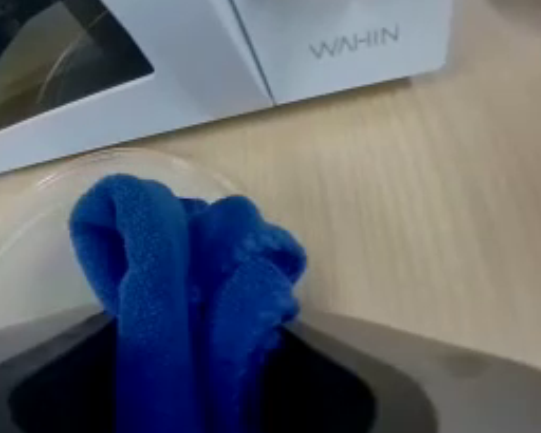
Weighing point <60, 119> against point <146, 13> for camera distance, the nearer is point <146, 13>.
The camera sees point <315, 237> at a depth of 13.6 cm.
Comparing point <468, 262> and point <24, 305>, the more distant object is point <24, 305>.
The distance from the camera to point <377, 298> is 12.2 cm.
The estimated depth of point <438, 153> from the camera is 13.7 cm.
